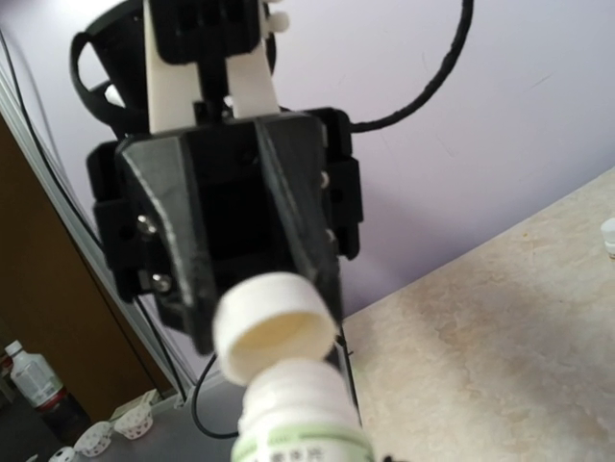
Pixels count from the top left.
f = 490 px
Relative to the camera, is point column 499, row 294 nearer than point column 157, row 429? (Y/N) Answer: Y
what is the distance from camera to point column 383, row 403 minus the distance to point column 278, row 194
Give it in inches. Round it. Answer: by 15 in
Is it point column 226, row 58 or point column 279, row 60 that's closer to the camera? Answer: point column 226, row 58
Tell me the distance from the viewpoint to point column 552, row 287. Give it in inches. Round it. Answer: Roughly 21 in.
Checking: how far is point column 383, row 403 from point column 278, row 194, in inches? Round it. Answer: Estimated: 17 in.
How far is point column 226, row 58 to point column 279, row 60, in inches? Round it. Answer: Approximately 24 in.
